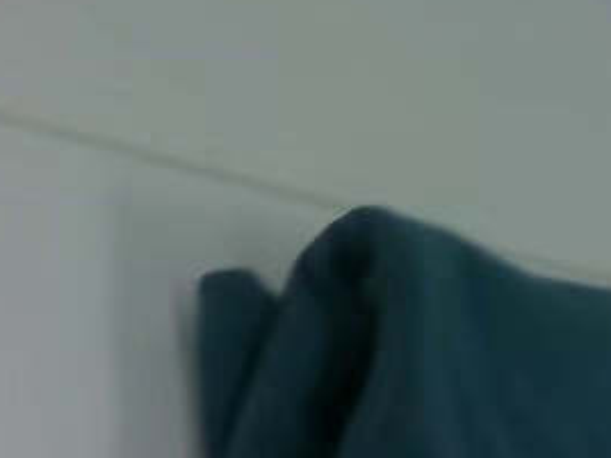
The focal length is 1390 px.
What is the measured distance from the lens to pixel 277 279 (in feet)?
1.130

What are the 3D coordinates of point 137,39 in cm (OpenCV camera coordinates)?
(-4.6, -5.2, 38.0)

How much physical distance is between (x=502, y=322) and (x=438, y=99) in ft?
0.399

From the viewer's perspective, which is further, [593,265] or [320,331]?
[593,265]

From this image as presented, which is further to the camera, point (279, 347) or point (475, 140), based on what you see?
point (475, 140)

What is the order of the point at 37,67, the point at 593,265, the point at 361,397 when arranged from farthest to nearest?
the point at 593,265 → the point at 37,67 → the point at 361,397

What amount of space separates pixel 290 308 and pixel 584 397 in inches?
3.29

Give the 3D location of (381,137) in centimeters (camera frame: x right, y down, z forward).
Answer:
(2.2, -2.7, 40.5)

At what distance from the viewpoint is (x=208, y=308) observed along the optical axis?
0.318 metres

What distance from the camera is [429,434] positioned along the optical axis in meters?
0.301

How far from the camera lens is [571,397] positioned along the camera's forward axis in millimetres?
346

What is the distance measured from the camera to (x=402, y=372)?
29.9 cm

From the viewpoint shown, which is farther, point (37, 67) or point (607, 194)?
point (607, 194)

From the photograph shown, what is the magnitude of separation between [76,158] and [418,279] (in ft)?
0.299

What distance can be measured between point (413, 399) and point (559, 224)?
0.452 feet

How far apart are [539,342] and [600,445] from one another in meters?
0.031

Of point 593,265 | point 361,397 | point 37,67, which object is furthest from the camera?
point 593,265

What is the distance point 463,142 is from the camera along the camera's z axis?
0.425 meters

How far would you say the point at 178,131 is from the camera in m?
0.363

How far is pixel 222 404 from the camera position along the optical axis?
0.302m

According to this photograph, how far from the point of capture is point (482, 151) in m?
0.426

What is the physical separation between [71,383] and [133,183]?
6.6 centimetres

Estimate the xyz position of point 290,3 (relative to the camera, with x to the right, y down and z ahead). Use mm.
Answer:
(-5, -70, 429)
